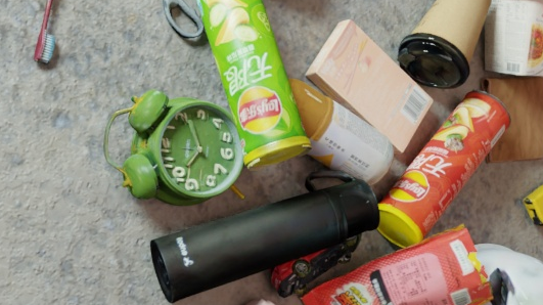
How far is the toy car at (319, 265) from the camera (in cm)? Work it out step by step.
Edge pixels: (270, 279), (358, 245)
Physical span across the view ≈ 10.7 cm
Apparent span = √((358 − 270)² + (279 − 245)²) = 94 px
Focal length ≈ 940 px
Depth = focal length × physical span ÷ apparent span = 940 × 10.7 ÷ 94 = 107.0 cm
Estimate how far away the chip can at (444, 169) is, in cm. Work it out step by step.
Edge pixels: (495, 97), (386, 240)
Physical span across the view ≈ 22.1 cm
Apparent span = √((495 − 386)² + (240 − 97)²) = 180 px
Depth = focal length × physical span ÷ apparent span = 940 × 22.1 ÷ 180 = 115.4 cm
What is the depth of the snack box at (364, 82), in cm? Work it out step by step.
Edge pixels: (323, 44), (430, 135)
Physical span across the view ≈ 17.0 cm
Apparent span = √((430 − 323)² + (135 − 44)²) = 140 px
Depth = focal length × physical span ÷ apparent span = 940 × 17.0 ÷ 140 = 114.1 cm
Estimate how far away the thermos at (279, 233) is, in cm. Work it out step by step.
Edge pixels: (156, 274), (377, 200)
Physical span across the view ≈ 25.1 cm
Apparent span = √((377 − 156)² + (274 − 200)²) = 233 px
Depth = focal length × physical span ÷ apparent span = 940 × 25.1 ÷ 233 = 101.3 cm
